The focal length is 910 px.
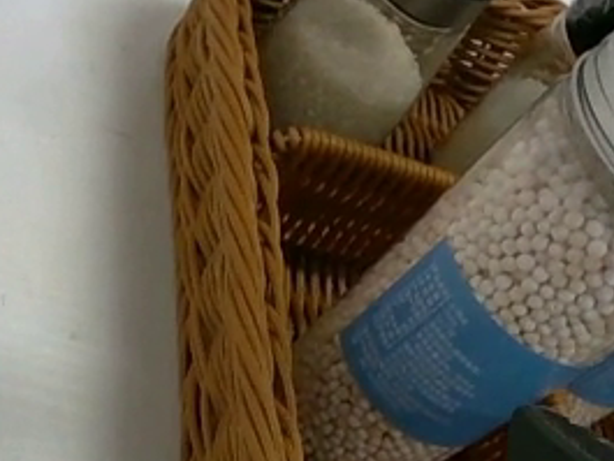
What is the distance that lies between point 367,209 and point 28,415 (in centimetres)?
13.0

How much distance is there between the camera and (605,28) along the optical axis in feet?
1.041

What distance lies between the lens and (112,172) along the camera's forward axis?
1.038ft

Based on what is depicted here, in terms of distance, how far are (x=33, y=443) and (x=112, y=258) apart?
72mm

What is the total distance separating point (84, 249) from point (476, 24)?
0.210 meters

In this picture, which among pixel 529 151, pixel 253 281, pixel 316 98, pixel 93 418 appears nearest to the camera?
pixel 529 151

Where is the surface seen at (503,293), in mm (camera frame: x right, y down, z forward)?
(46, 15, 212)

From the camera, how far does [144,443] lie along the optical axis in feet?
0.857

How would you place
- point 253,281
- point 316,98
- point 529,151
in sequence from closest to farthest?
point 529,151
point 253,281
point 316,98

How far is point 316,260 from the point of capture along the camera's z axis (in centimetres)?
32.9

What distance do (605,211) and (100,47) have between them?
221mm

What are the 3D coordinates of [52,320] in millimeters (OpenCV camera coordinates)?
(-78, 27, 270)

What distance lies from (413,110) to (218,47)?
0.150 meters

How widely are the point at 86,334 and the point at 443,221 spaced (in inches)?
4.58

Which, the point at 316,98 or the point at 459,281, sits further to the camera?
the point at 316,98

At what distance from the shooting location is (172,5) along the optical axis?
1.264 feet

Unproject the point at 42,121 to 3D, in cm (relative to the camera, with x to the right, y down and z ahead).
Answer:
(-9.1, -3.7, 31.4)

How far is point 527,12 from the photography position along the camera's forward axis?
411mm

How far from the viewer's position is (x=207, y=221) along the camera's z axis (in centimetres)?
28.6

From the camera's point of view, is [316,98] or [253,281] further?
[316,98]

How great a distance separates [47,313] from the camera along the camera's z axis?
0.271 m

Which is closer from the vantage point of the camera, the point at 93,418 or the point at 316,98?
the point at 93,418

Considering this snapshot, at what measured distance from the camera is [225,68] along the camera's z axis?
0.281 meters
